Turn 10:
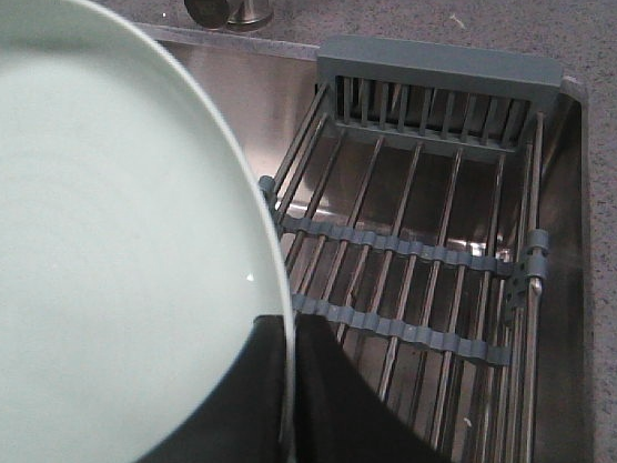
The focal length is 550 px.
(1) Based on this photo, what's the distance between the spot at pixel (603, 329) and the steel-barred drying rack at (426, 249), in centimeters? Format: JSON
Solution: {"result_cm": 11.3}
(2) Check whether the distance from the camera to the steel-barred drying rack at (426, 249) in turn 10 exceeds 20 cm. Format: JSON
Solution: {"result": true}
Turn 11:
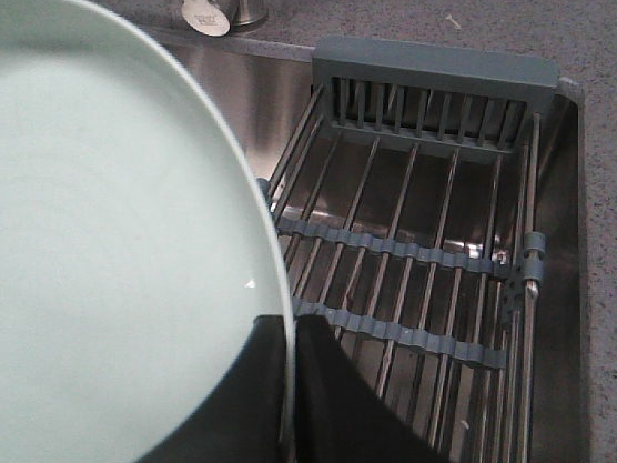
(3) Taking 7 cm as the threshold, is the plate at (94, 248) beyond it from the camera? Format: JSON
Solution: {"result": true}
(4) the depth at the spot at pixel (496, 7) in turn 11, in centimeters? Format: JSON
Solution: {"result_cm": 49.8}
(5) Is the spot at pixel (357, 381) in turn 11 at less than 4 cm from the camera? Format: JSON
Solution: {"result": false}
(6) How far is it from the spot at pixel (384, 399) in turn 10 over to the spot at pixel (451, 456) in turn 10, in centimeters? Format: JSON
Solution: {"result_cm": 4.6}
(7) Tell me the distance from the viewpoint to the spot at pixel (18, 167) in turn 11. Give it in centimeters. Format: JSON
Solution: {"result_cm": 16.7}
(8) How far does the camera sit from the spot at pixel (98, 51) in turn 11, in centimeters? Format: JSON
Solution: {"result_cm": 15.6}
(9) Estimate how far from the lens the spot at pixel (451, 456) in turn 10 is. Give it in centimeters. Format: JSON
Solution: {"result_cm": 29.9}
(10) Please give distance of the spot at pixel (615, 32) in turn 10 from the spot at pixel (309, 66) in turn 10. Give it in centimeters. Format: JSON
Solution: {"result_cm": 25.0}
